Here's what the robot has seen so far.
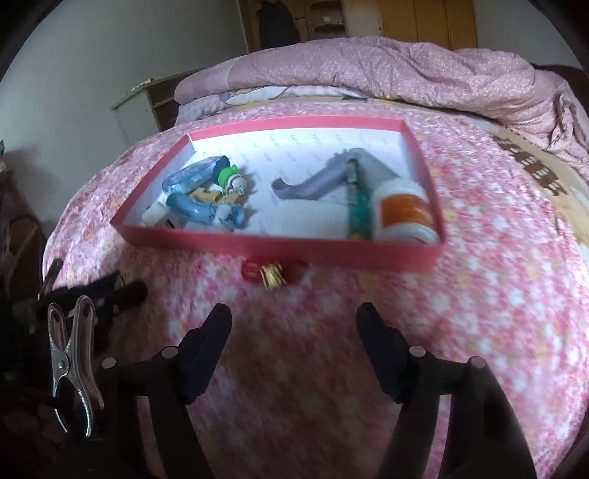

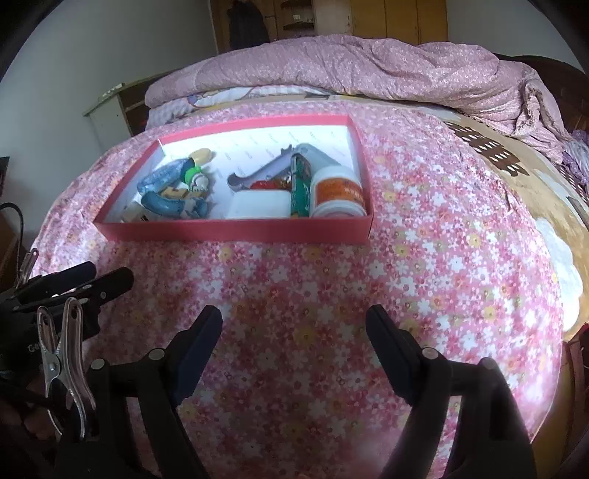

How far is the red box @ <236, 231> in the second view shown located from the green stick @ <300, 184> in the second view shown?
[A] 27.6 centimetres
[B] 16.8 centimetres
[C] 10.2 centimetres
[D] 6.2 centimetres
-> D
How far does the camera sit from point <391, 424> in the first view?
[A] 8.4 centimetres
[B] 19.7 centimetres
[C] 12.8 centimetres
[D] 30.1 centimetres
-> A
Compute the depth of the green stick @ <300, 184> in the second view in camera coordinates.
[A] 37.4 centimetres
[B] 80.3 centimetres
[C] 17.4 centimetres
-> C
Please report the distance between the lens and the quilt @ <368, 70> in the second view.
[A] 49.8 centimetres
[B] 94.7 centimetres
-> A
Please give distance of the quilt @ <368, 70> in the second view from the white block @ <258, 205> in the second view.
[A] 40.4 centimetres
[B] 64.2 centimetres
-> B
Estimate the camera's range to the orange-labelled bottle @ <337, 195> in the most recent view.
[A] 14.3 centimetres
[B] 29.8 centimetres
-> A
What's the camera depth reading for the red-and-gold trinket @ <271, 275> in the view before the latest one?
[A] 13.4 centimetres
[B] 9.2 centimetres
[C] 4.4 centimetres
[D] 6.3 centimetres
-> A
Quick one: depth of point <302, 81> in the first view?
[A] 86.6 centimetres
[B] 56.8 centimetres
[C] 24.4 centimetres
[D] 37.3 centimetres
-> B
